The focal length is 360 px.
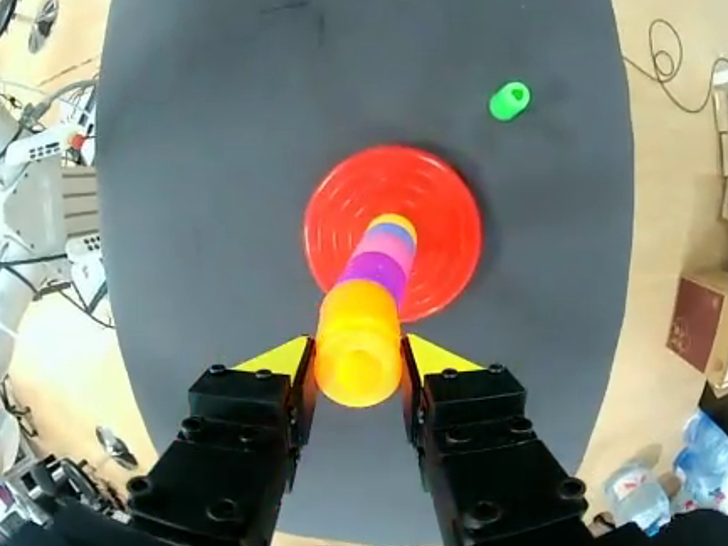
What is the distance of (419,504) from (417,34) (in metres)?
0.611

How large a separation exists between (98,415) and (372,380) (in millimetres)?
2388

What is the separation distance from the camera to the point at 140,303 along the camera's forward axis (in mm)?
428

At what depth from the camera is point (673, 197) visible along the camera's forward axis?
0.909 metres

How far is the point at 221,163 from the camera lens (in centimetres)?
35.5

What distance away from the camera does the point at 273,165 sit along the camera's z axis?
0.346m

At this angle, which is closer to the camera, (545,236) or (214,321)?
(545,236)

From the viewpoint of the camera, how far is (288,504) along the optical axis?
0.494 metres

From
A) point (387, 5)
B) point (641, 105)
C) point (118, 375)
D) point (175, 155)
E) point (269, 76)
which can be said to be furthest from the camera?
point (118, 375)

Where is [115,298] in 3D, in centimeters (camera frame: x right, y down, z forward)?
(-36.5, 5.3, 43.3)

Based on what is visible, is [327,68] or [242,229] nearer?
[327,68]

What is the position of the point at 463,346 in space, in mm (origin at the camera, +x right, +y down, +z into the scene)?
(105, 82, 369)

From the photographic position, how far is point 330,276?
1.140 feet

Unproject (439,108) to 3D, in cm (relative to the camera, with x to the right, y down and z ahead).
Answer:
(7.2, -15.5, 30.6)

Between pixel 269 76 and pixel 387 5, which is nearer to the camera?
pixel 387 5

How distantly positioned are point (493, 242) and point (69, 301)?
1887mm

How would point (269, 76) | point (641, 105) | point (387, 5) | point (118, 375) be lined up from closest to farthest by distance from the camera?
point (387, 5)
point (269, 76)
point (641, 105)
point (118, 375)

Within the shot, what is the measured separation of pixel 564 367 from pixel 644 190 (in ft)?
3.308

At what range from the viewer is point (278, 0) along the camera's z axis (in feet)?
0.969

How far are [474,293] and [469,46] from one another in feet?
0.818

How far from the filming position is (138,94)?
1.140ft

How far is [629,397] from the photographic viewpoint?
45.32 inches

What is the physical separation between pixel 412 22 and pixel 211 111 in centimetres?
23.9
